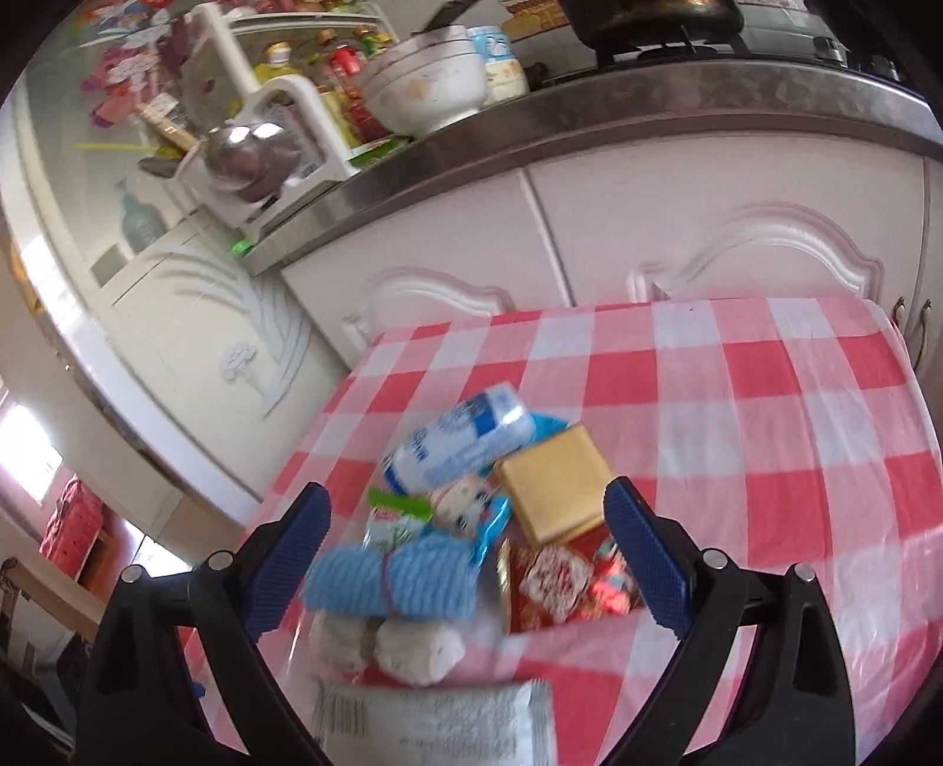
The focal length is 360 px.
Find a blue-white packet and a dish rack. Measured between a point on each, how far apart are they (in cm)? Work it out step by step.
Blue-white packet: pixel (457, 439), depth ~ 20.6 cm
Dish rack: pixel (327, 131), depth ~ 28.2 cm
Offset in the image plane ~ 32.1 cm
Depth offset = 28.2 - 20.6 = 7.6 cm
Distance = sqrt(offset in the image plane**2 + depth offset**2) = sqrt(32.1**2 + 7.6**2) = 33.0 cm
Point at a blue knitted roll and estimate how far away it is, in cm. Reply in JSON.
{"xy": [391, 580], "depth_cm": 15.7}
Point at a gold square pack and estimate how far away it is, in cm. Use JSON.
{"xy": [557, 492], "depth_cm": 18.9}
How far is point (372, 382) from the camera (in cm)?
40.6
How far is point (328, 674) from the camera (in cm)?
17.0
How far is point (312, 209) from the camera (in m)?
0.352
